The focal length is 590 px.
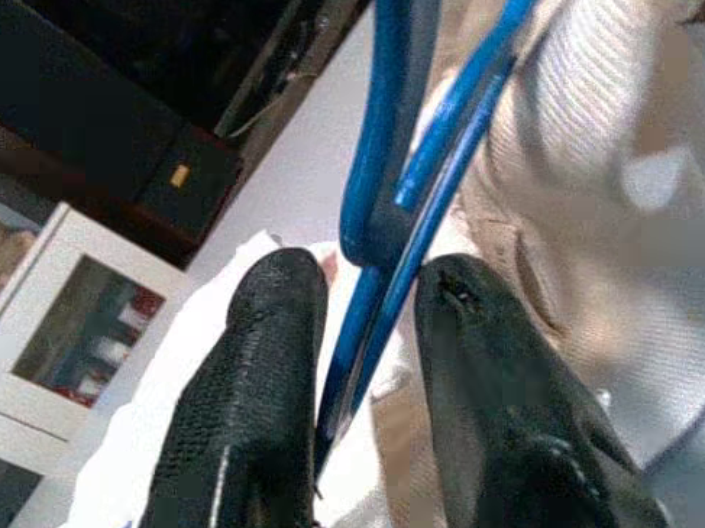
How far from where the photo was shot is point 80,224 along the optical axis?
108.3 cm

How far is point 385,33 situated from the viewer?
6.3cm

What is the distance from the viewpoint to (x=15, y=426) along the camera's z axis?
994 mm

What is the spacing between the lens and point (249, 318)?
7.6 cm

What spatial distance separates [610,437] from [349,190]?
0.139 ft

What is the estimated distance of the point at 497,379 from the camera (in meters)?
0.069

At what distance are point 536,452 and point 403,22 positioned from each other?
47 mm

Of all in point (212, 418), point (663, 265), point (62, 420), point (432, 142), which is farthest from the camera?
point (62, 420)

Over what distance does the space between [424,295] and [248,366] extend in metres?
0.036

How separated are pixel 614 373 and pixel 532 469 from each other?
104 millimetres

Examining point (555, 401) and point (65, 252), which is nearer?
point (555, 401)

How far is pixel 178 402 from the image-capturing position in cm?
6.8

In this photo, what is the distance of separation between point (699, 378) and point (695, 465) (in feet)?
0.065

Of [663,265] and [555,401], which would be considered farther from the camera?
[663,265]

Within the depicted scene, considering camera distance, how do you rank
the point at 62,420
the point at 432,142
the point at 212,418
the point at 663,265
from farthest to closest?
1. the point at 62,420
2. the point at 663,265
3. the point at 432,142
4. the point at 212,418

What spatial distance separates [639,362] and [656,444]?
2.0 cm

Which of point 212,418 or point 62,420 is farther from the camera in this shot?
point 62,420

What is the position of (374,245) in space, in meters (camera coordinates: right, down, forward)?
(0.003, -0.003, 0.085)

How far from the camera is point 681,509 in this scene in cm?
13.4

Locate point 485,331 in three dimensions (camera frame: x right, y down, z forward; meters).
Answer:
(0.017, 0.009, 0.076)

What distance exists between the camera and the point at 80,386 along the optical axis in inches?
42.39

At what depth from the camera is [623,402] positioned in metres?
0.152

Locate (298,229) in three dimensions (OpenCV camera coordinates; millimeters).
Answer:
(-43, -28, 466)
